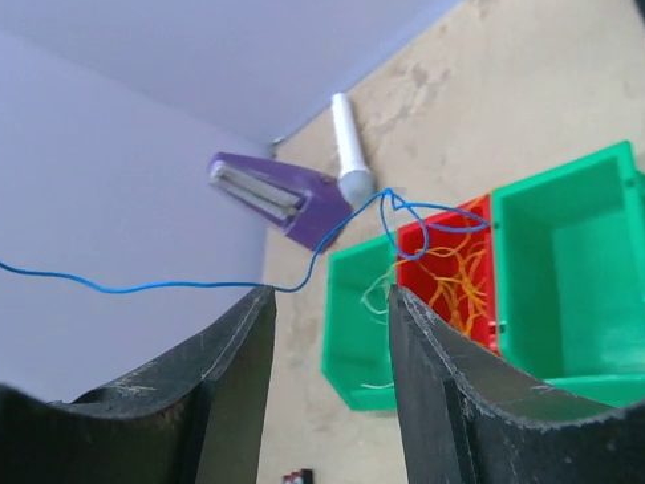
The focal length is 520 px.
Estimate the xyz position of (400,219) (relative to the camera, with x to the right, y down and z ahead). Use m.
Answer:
(0.101, -0.029, 0.674)

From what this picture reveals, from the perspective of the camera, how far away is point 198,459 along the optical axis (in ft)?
0.231

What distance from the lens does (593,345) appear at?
421 millimetres

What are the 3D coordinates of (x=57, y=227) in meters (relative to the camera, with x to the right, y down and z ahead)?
(-0.418, -0.023, 0.827)

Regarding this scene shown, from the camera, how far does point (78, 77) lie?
923 mm

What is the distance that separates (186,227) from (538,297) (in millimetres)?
681

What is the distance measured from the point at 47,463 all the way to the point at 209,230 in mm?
965

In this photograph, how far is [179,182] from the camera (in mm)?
979

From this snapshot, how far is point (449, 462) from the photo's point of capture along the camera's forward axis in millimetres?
72

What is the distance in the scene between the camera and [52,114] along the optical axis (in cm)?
87.4

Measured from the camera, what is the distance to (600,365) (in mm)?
413

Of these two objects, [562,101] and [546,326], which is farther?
[562,101]

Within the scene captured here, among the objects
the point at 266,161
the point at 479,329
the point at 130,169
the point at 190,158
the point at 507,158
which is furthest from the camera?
the point at 190,158

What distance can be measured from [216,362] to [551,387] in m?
0.054

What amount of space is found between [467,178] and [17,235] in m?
0.659

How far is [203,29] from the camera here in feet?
2.737

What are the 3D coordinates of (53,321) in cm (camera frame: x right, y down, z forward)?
(-40.2, 11.9, 78.4)

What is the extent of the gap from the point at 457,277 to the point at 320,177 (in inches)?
13.41

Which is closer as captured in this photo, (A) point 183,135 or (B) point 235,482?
(B) point 235,482

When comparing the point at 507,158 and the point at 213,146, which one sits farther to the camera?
the point at 213,146

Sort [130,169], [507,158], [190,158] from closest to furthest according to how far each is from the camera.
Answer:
[507,158], [130,169], [190,158]

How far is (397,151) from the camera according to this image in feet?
2.362

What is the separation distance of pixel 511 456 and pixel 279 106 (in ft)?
3.226
